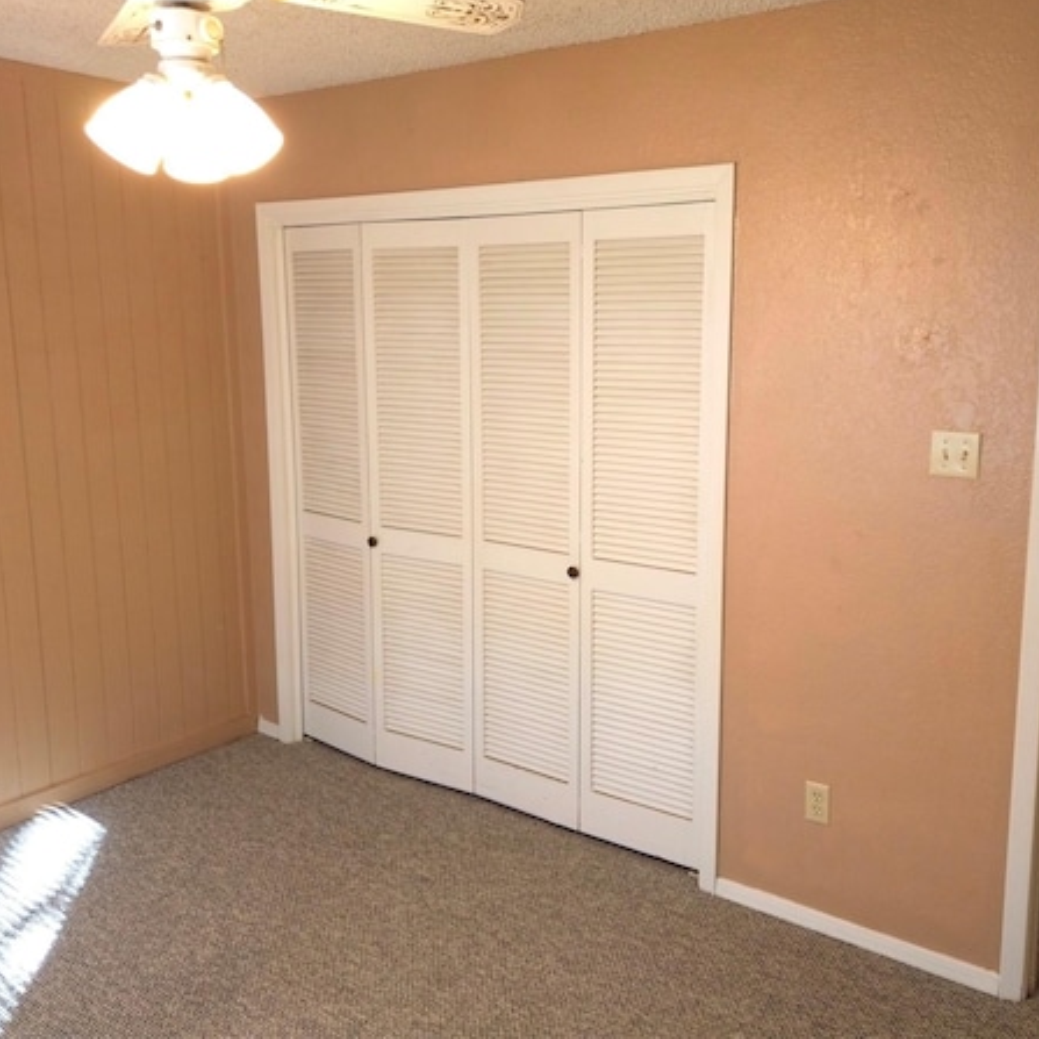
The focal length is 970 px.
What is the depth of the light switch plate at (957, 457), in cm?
225.0
